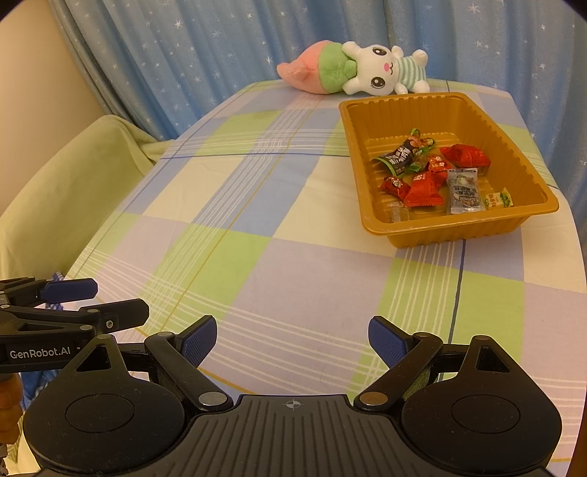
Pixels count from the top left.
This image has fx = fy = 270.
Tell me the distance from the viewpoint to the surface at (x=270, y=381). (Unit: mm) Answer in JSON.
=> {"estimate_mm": 228}
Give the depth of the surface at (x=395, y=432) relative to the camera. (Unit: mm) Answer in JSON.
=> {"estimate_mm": 45}
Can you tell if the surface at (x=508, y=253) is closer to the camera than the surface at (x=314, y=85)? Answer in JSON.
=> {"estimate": true}
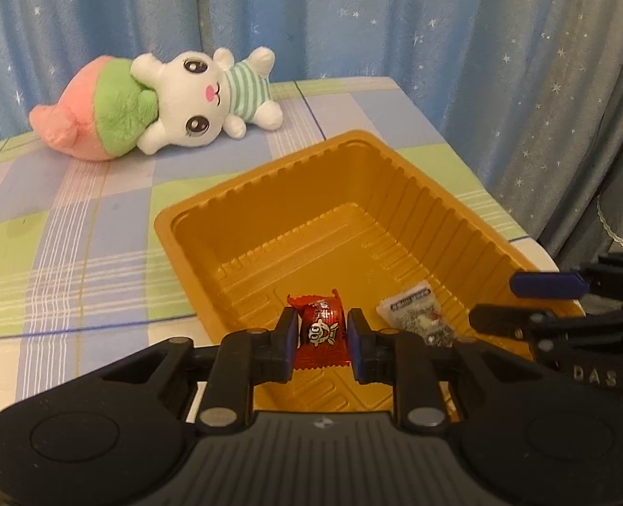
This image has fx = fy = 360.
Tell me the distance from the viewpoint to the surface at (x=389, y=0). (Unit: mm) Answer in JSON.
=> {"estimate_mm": 492}
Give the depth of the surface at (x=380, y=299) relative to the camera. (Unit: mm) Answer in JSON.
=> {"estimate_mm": 289}
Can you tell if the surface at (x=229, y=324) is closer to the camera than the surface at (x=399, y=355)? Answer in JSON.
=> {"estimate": false}
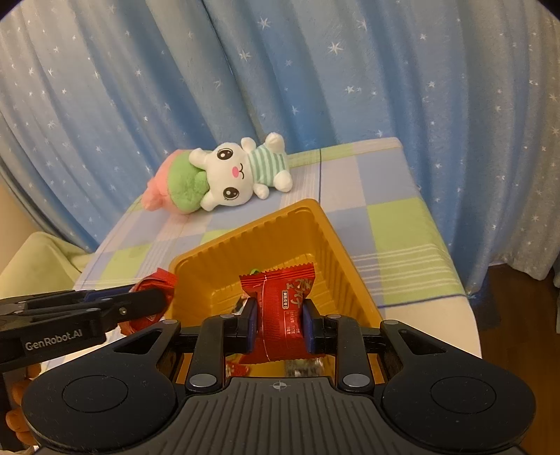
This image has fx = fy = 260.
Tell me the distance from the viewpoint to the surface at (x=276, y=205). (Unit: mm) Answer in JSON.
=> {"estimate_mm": 466}
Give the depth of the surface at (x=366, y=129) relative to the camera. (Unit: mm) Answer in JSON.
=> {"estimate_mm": 548}
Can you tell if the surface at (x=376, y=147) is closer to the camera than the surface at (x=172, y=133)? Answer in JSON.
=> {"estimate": true}
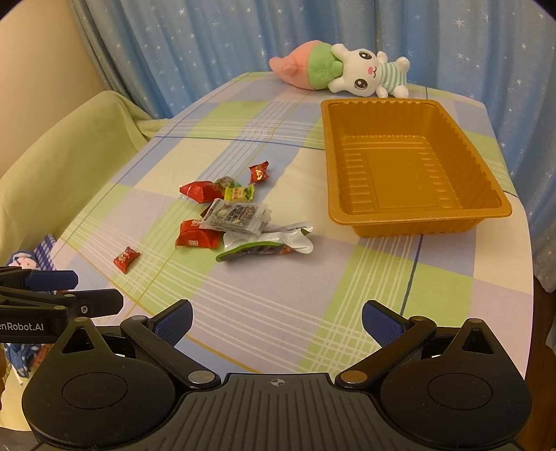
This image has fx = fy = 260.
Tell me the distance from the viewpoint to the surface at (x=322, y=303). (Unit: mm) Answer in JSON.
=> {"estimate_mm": 259}
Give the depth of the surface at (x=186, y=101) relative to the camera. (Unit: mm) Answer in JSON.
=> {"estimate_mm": 1140}
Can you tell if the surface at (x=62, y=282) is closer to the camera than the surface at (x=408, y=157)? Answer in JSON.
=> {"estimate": true}
